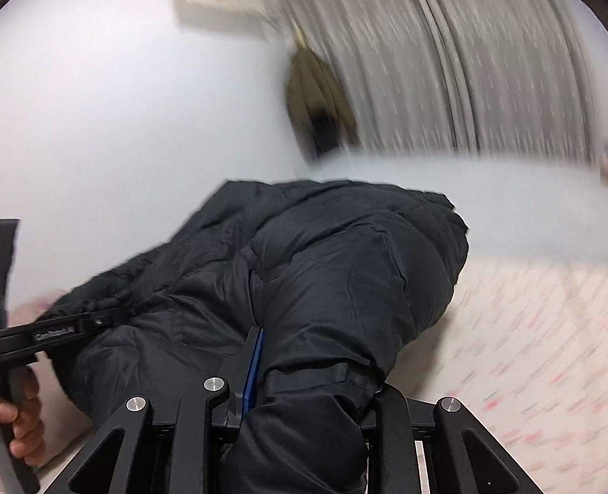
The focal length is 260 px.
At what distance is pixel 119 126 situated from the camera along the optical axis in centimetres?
95.4

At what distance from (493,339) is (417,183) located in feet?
1.94

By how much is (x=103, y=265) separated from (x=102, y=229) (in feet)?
0.54

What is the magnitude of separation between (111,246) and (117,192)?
0.834 feet

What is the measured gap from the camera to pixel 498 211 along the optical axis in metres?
0.45

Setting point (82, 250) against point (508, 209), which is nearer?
point (508, 209)

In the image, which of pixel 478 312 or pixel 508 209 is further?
pixel 508 209

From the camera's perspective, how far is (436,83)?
1.54m

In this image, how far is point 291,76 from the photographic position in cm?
177.0

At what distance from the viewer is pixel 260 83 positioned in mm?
1666

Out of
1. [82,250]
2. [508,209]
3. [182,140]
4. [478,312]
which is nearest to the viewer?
[478,312]

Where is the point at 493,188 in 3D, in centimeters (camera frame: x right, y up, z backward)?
(51.8, 17.1, -57.1)

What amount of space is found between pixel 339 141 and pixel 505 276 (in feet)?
6.34

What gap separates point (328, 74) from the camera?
1.76 m

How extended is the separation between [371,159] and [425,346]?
1.04m

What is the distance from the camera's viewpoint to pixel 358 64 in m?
1.76

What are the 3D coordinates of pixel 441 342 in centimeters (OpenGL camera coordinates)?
(14.5, -9.7, -23.5)

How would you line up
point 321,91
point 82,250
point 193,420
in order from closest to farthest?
point 193,420
point 82,250
point 321,91

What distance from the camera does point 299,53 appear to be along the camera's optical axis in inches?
68.60

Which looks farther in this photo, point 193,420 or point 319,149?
point 319,149

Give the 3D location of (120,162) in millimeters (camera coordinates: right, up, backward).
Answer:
(-864, 425, -982)

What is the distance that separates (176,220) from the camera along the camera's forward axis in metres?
1.24

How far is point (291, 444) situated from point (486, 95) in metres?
2.25
